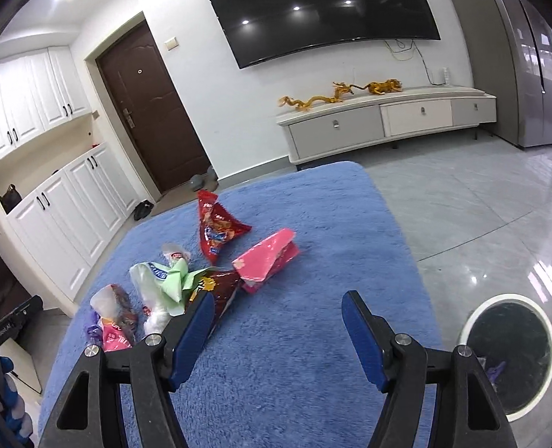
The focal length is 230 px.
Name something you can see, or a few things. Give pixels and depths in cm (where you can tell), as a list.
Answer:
- round white-rimmed bin [511, 352]
- red snack bag [217, 229]: 29.0 cm
- blue rug [300, 349]: 16.5 cm
- pink packet [265, 259]: 22.1 cm
- dark red bag [222, 293]: 21.2 cm
- white TV cabinet [386, 121]: 122.3 cm

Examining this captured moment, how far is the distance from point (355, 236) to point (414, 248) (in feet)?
2.179

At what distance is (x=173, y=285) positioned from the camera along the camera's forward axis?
0.209m

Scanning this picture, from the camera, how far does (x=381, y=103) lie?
1153 millimetres

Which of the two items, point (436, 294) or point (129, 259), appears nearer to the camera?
point (129, 259)

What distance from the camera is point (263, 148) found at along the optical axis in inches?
64.55

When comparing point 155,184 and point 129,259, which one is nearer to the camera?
point 129,259

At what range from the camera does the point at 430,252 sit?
699mm

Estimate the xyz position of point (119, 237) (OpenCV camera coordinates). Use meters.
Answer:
(-1.514, 0.114, 1.842)

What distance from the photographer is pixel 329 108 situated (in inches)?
47.32

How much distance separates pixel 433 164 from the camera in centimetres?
112.6

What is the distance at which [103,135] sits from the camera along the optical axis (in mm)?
1786

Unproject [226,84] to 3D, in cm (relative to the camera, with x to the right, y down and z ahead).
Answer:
(-34.1, -96.6, 134.3)

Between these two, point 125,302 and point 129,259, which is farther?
point 129,259

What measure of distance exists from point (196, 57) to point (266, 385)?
1.745m

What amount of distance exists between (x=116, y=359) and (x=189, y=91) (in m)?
1.731

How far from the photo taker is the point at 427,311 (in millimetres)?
147

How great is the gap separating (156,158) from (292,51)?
5.973ft
